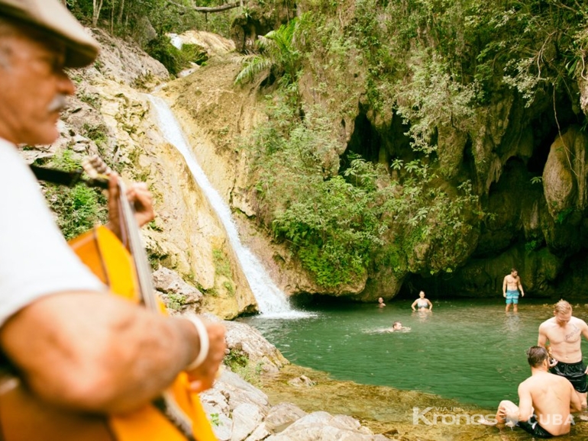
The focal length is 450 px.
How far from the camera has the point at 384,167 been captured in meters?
16.6

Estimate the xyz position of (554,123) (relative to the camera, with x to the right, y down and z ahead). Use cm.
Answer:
(828, -309, 1438)

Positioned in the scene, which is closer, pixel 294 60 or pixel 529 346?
pixel 529 346

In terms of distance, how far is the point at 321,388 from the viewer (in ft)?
24.9

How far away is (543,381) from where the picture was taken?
5.64 m

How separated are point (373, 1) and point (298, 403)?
1366 centimetres

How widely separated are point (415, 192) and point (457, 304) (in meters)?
4.32

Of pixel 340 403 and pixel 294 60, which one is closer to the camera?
pixel 340 403

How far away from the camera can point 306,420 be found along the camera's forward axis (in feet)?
16.7

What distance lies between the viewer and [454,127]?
14.3 meters

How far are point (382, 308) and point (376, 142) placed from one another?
632 centimetres

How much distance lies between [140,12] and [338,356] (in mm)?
20503

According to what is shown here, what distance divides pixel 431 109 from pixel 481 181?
3.30 metres

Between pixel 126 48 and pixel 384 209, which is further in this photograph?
pixel 126 48

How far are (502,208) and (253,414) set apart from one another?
46.3 feet

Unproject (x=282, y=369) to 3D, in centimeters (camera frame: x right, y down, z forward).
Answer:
(-22, 290, 880)

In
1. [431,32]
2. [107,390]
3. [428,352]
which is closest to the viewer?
[107,390]

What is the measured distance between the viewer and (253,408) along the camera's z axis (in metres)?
5.37

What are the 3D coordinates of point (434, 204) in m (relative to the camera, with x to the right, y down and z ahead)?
(4.88, -0.57, 15.76)

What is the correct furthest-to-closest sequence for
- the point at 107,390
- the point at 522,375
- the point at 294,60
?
the point at 294,60, the point at 522,375, the point at 107,390

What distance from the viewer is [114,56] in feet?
64.2

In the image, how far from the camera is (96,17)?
64.2 ft

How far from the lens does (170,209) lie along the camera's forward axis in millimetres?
13570
